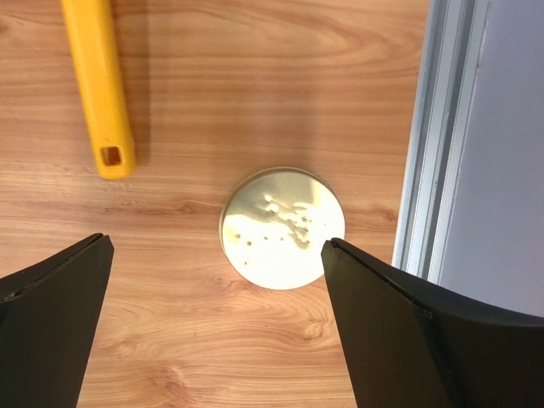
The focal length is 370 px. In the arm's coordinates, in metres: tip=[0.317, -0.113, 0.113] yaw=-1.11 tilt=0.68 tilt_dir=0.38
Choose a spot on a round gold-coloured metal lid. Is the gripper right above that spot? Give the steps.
Round gold-coloured metal lid: at (281, 217)
Spot straight below the gripper: (209, 198)
Offset right in the image ≈ 0.047 m
Offset up in the image ≈ -0.011 m
Image right, in the arm's axes = (cos(yaw), sin(yaw)) = (cos(-1.11), sin(-1.11)) = (0.445, -0.896)
Image up, in the arm's axes = (-sin(yaw), cos(yaw)) = (0.896, 0.445)
Move = offset right × image right + offset up × image up = 0.047 × (0.445, -0.896) + (-0.011) × (0.896, 0.445) = (0.011, -0.047) m
Goal = tip + move = (0.317, -0.113) + (0.011, -0.047) = (0.328, -0.160) m
Distance to move = √(0.011² + (-0.047)²) = 0.048 m
Lined up (within 0.02 m)? 0.048 ≥ 0.02, so no
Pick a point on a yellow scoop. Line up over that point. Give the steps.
Yellow scoop: at (90, 29)
Spot straight below the gripper: (209, 198)
Offset right in the image ≈ -0.060 m
Offset up in the image ≈ 0.098 m
Image right, in the arm's axes = (cos(yaw), sin(yaw)) = (cos(-1.11), sin(-1.11)) = (0.445, -0.896)
Image up, in the arm's axes = (-sin(yaw), cos(yaw)) = (0.896, 0.445)
Move = offset right × image right + offset up × image up = -0.060 × (0.445, -0.896) + 0.098 × (0.896, 0.445) = (0.061, 0.097) m
Goal = tip + move = (0.317, -0.113) + (0.061, 0.097) = (0.378, -0.016) m
Distance to move = √(0.061² + 0.097²) = 0.115 m
Lined up to begin with (within 0.02 m)? 0.115 ≥ 0.02, so no
